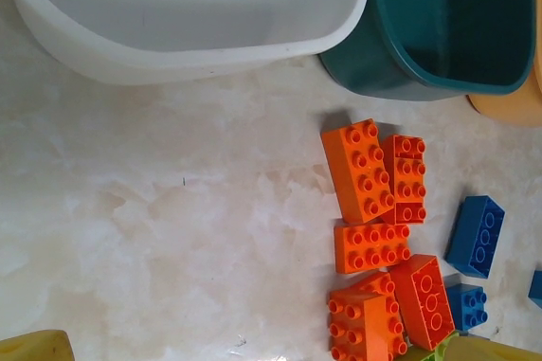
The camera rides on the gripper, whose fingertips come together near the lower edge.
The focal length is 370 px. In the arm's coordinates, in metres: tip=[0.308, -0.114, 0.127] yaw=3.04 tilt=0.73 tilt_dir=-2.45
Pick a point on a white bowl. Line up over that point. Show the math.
White bowl: pixel (125, 35)
Going straight down, the gripper lands at: (140, 290)
Error right in the picture ~ -0.012 m
Error up in the picture ~ 0.127 m
Picture right, in the arm's axes = (cos(yaw), sin(yaw)) = (cos(3.04), sin(3.04)) = (-0.995, 0.101)
Picture up, in the arm's axes = (-sin(yaw), cos(yaw)) = (-0.101, -0.995)
Move = error right * picture right + error up * picture up = -0.012 * (-0.995, 0.101) + 0.127 * (-0.101, -0.995) = (-0.001, -0.128) m
Target = tip + move = (0.308, -0.114) + (-0.001, -0.128) = (0.307, -0.242) m
Length of the move = sqrt((-0.001)**2 + (-0.128)**2) = 0.128 m
Lined up before moving (within 0.02 m)? 0.128 >= 0.02, so no
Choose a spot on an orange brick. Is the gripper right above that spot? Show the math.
Orange brick: pixel (354, 155)
Going straight down, the gripper lands at: (140, 290)
Error right in the picture ~ 0.127 m
Error up in the picture ~ 0.078 m
Picture right, in the arm's axes = (cos(yaw), sin(yaw)) = (cos(3.04), sin(3.04)) = (-0.995, 0.101)
Picture up, in the arm's axes = (-sin(yaw), cos(yaw)) = (-0.101, -0.995)
Move = error right * picture right + error up * picture up = 0.127 * (-0.995, 0.101) + 0.078 * (-0.101, -0.995) = (-0.134, -0.065) m
Target = tip + move = (0.308, -0.114) + (-0.134, -0.065) = (0.174, -0.179) m
Length of the move = sqrt((-0.134)**2 + (-0.065)**2) = 0.149 m
Lined up (within 0.02 m)? 0.149 >= 0.02, so no
